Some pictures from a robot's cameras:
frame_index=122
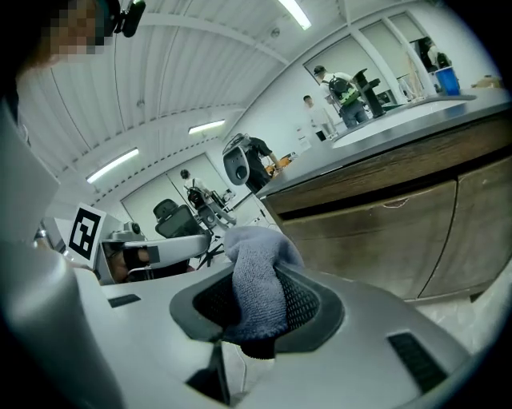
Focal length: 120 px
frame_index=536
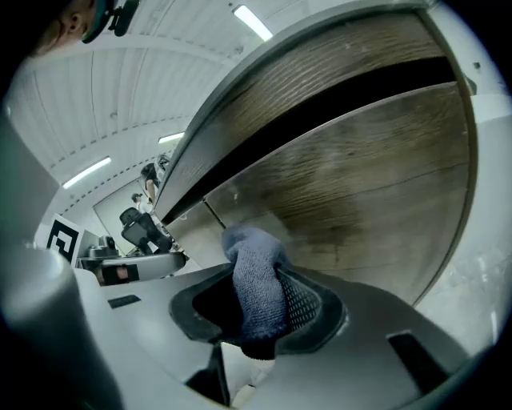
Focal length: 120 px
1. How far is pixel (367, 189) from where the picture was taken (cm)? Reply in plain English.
The camera is separated from pixel (367, 189) by 9 centimeters.
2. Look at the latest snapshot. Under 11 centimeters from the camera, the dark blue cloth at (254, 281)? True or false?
true
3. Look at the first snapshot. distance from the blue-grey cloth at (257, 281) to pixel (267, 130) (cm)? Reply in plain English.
The 3D distance between the blue-grey cloth at (257, 281) and pixel (267, 130) comes to 430 centimeters.
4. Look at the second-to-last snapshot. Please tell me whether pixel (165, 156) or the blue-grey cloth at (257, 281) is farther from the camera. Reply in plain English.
Of pixel (165, 156) and the blue-grey cloth at (257, 281), the camera is farther from pixel (165, 156).
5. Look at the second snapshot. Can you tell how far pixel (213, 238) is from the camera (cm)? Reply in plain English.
The depth of pixel (213, 238) is 27 centimeters.
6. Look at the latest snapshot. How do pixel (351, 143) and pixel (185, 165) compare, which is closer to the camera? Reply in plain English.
Measured from the camera, the closer of pixel (351, 143) and pixel (185, 165) is pixel (351, 143).
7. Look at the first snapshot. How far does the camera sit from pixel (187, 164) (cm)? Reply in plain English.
The range from the camera to pixel (187, 164) is 392 centimeters.
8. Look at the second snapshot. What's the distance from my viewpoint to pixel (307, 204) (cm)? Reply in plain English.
From the lens, pixel (307, 204) is about 13 centimeters away.
